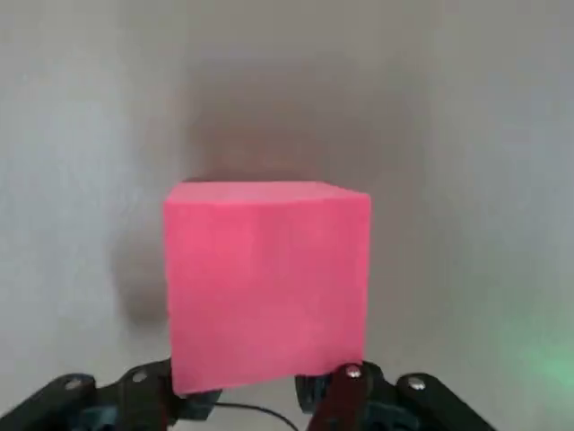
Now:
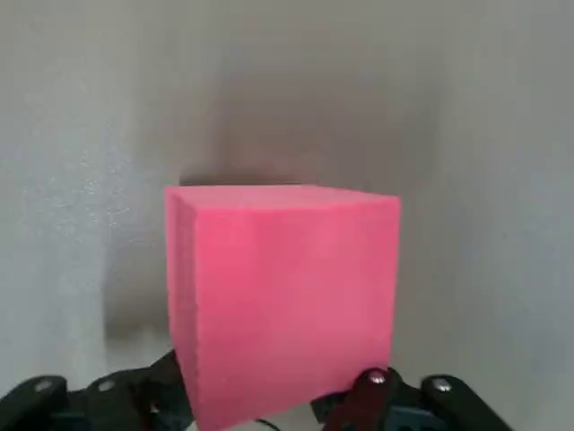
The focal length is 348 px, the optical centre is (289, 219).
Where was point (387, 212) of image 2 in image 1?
moved
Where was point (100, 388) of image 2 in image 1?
on the gripper
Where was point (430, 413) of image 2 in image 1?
on the gripper
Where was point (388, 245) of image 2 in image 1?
moved
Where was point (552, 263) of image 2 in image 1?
out of view
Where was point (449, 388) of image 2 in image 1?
on the gripper
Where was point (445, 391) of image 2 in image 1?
on the gripper
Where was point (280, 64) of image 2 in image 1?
out of view
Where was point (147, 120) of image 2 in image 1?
out of view
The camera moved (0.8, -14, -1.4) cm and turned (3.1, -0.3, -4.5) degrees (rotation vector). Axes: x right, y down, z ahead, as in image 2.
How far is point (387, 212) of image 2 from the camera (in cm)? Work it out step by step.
Same point in image 1: it moved, so can't triangulate
Depth by eye ≈ 10.1 cm
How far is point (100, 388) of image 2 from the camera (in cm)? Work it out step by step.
Same point in image 1: it moves with the camera, so can't triangulate
Depth by eye ≈ 9.4 cm
